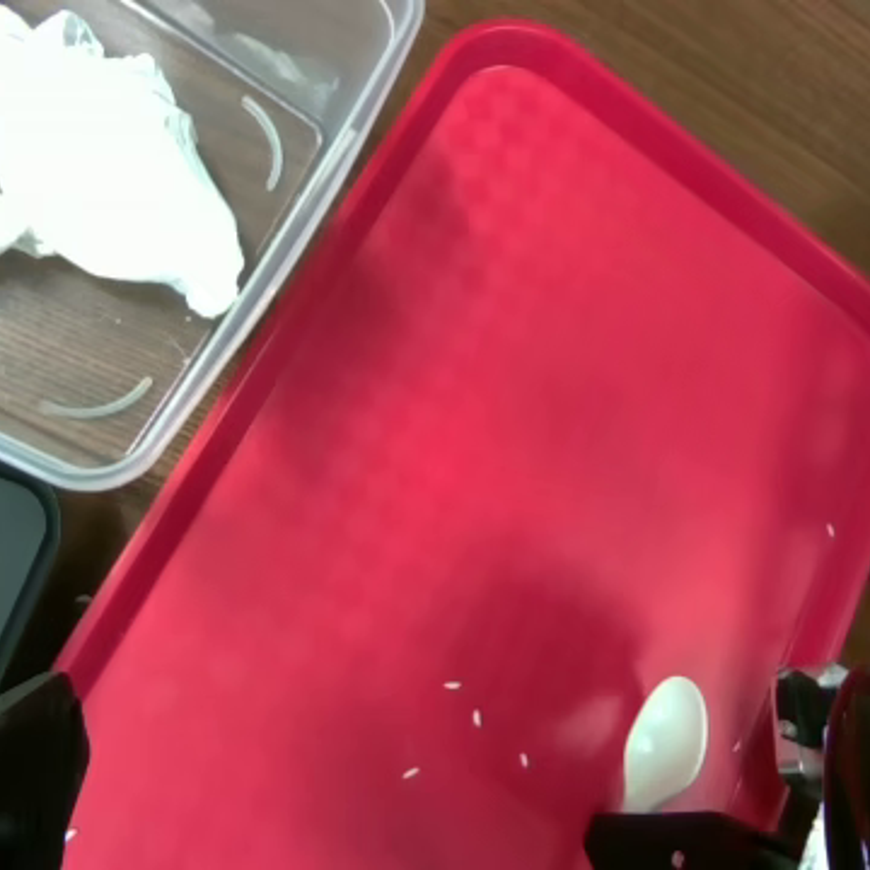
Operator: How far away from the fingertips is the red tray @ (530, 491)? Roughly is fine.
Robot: about 245 millimetres
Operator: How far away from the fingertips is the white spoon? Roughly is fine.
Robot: about 284 millimetres
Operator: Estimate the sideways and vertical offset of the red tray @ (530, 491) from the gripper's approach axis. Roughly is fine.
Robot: right 26 millimetres, down 98 millimetres
